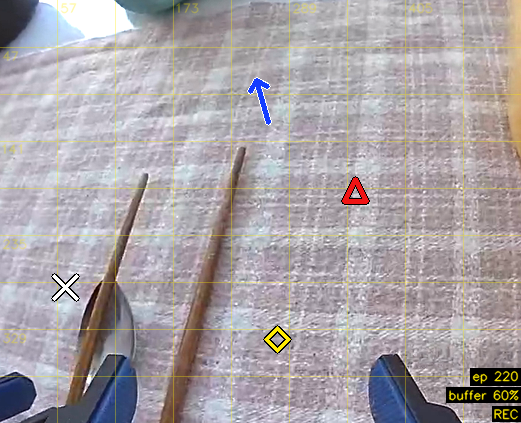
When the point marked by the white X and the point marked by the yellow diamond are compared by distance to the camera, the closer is the point marked by the yellow diamond.
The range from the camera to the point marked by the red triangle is 21 centimeters.
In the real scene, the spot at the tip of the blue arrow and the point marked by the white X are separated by 16 centimeters, point to point.
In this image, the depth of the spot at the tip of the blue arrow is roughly 27 centimeters.
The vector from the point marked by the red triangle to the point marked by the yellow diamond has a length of 8 centimeters.
